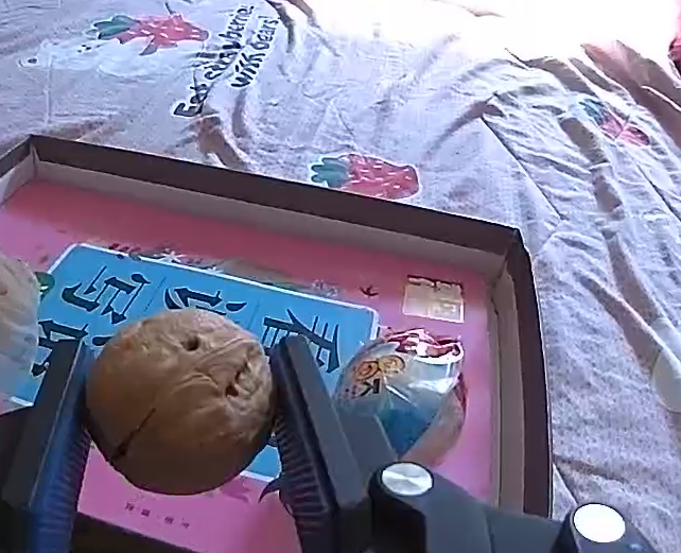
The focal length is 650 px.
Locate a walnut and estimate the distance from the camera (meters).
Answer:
(179, 400), 0.098 meters

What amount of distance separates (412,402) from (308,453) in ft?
0.44

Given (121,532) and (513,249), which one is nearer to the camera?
(121,532)

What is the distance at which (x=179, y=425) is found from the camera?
97 mm

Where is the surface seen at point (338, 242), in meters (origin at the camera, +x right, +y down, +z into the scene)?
(-0.001, -0.019, 0.369)

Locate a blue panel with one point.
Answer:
[216,298]

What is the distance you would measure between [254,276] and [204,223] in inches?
2.09

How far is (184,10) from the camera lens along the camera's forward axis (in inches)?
25.08

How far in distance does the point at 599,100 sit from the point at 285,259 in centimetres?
38.6

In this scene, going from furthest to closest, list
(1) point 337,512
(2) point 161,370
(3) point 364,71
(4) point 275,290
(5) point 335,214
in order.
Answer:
(3) point 364,71 > (5) point 335,214 > (4) point 275,290 > (2) point 161,370 > (1) point 337,512

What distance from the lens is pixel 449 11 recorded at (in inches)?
28.96

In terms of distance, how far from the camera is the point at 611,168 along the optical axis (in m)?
0.48

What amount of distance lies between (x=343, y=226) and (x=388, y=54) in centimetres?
30.5

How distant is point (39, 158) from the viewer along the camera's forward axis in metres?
0.37

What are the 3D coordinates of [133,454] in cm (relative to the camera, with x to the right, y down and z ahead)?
(-3.1, 2.9, 9.7)

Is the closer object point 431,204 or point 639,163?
point 431,204

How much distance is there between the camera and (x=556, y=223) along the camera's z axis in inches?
16.81

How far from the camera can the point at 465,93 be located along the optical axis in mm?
559

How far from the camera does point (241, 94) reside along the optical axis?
498 millimetres
